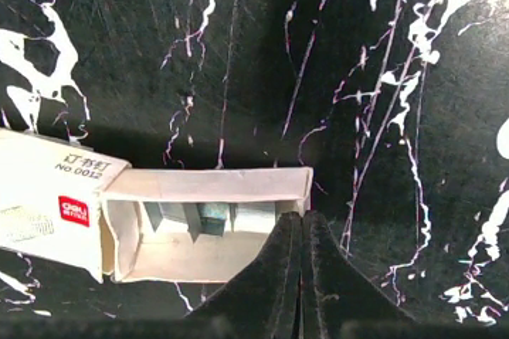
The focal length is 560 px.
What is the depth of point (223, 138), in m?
0.146
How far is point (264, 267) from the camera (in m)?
0.104
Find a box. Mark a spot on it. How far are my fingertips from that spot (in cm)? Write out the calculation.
Where the fingertips would meet: pixel (302, 227), depth ≈ 14.9 cm
Box: pixel (26, 193), depth ≈ 14.0 cm
Forward = object depth − fingertip depth = 14.0 − 14.9 = -0.9 cm
Right of the fingertips ≈ -7.0 cm
Down from the fingertips ≈ -0.9 cm
Distance = √(forward² + right² + down²) = √((-0.9)² + (-7.0)² + (-0.9)²) = 7.1 cm
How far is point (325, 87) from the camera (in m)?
0.133
